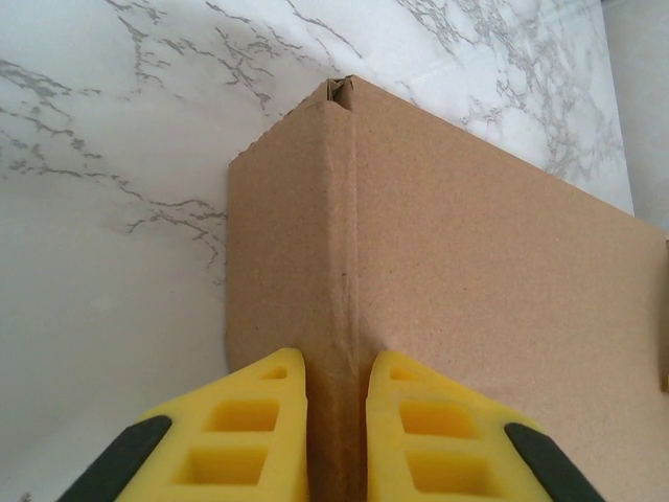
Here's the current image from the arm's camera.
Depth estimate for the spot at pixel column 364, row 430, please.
8.1 cm.
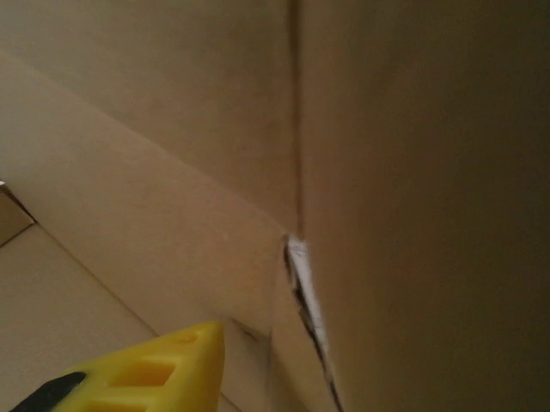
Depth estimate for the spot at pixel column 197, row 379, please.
6.5 cm.
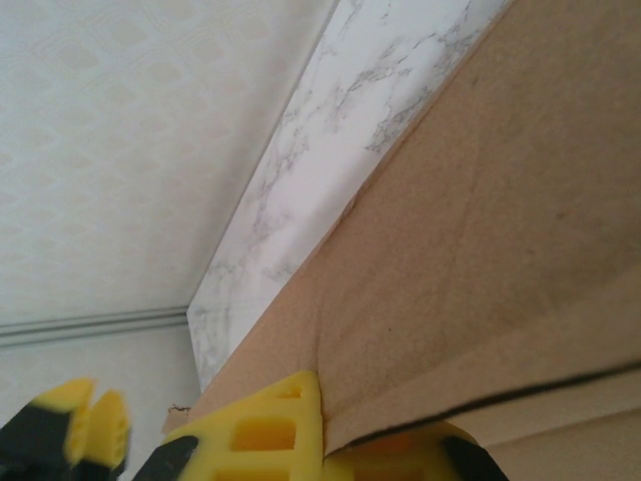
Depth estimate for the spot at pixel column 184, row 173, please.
50.1 cm.
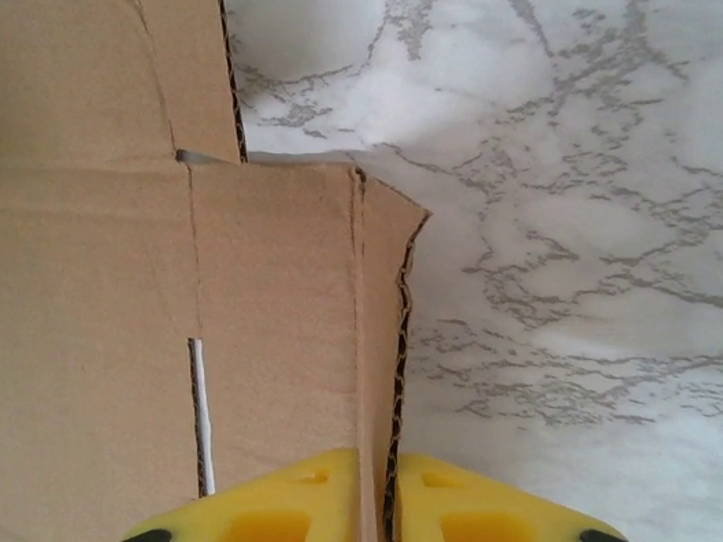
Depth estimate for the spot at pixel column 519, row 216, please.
11.0 cm.
